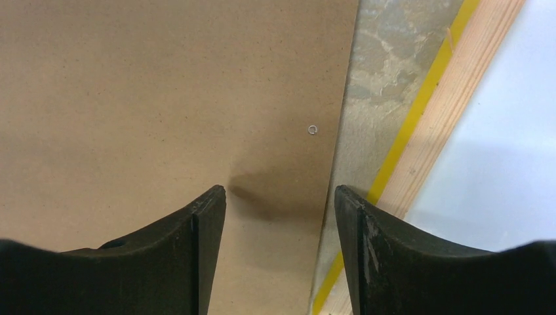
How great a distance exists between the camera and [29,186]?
183 mm

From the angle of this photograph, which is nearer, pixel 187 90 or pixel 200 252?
pixel 200 252

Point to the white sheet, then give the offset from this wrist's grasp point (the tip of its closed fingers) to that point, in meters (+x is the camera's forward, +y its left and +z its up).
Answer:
(498, 151), offset (-0.015, -0.105, 0.020)

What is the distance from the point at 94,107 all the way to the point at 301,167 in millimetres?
123

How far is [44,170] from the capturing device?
0.18 meters

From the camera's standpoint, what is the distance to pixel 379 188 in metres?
0.14

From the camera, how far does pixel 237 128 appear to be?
15.2 centimetres

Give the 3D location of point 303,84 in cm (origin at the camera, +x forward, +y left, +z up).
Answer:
(14.1, -1.0, 3.9)

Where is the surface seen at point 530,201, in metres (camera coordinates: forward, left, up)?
(0.137, -0.121, -0.019)

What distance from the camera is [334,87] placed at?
5.45 inches

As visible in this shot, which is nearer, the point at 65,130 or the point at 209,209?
the point at 209,209

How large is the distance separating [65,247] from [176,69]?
0.473 ft

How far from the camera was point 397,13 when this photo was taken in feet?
0.42

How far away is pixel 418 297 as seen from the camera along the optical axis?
0.06 meters

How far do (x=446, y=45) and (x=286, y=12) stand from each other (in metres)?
0.07

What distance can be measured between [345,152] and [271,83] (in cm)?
5.2

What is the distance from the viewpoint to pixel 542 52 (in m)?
0.12
